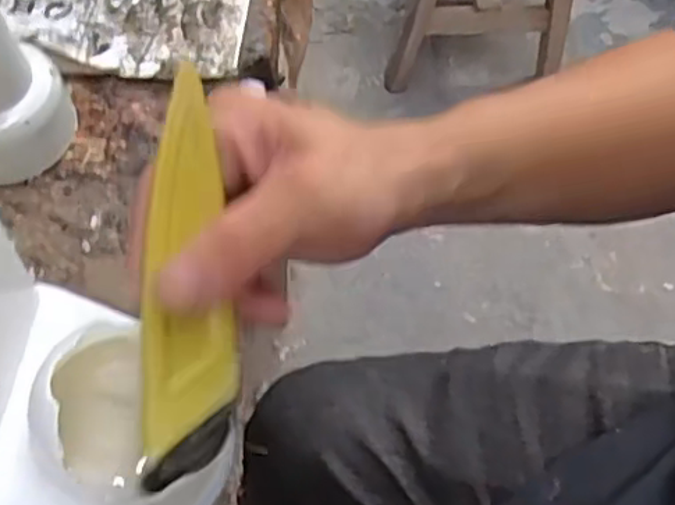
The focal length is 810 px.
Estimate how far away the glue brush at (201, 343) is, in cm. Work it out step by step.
Edges: (190, 63), (185, 475)
True span parallel to the image plane ~ 13.7 cm
Span in pixels = sqrt((190 - 185)**2 + (475 - 63)**2) = 412 px
Distance = focal length * true span / span in pixels = 810 * 13.7 / 412 = 26.9 cm
